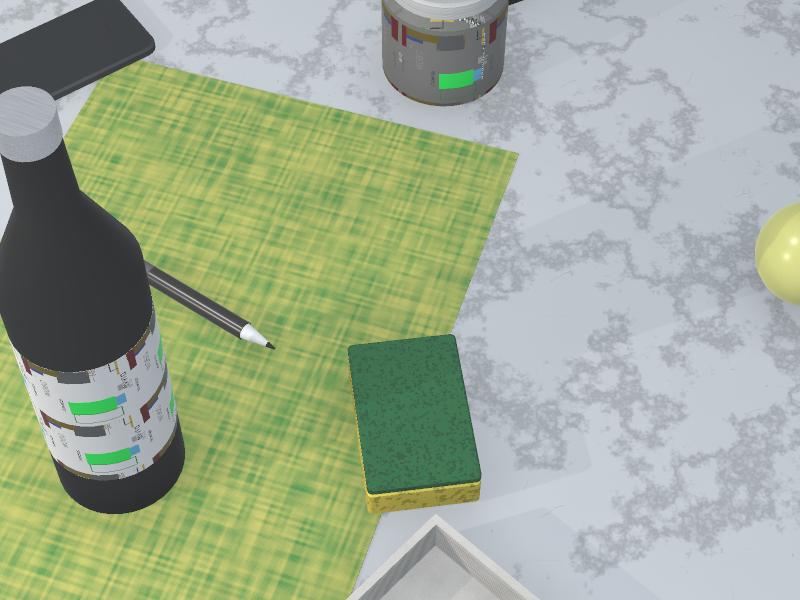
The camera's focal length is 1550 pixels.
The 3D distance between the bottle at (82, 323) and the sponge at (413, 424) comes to 230 mm.
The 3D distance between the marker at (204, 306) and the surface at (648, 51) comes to 386 mm.
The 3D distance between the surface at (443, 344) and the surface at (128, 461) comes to 203 mm.
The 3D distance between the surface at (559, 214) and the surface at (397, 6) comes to 177 mm.
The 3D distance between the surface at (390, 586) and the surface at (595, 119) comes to 388 mm.
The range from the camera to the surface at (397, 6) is 1038 mm.
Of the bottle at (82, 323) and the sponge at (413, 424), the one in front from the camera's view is the bottle.
